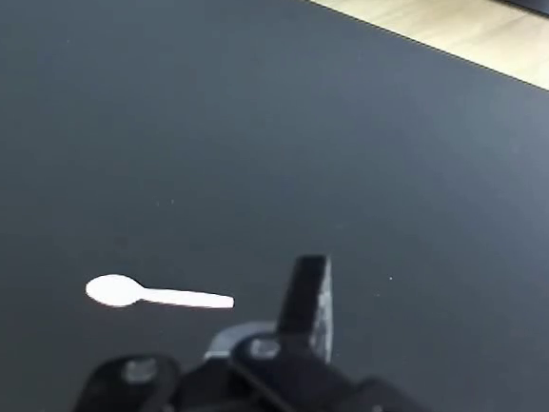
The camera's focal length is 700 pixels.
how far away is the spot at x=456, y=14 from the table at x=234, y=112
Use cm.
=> I get 88.8 cm.
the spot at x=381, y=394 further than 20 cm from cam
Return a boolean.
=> False
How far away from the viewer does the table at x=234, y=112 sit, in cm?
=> It's 67.7 cm away.
